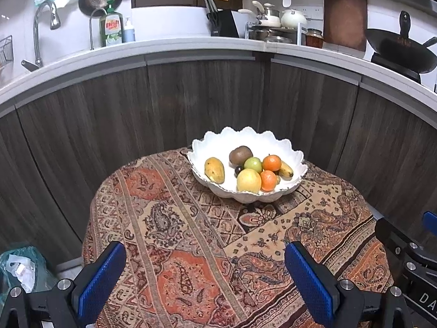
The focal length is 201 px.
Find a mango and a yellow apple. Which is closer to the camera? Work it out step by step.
Mango: pixel (213, 169), depth ~ 45.8 cm
Yellow apple: pixel (249, 180), depth ~ 40.7 cm
Compare the depths: 40.7 < 45.8
Closer to the camera: yellow apple
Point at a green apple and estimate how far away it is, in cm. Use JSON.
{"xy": [252, 164], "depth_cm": 45.9}
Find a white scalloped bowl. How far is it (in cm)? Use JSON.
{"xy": [296, 160], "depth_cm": 46.6}
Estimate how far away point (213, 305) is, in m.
0.26
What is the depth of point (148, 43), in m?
0.42
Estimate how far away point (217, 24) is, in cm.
86.5
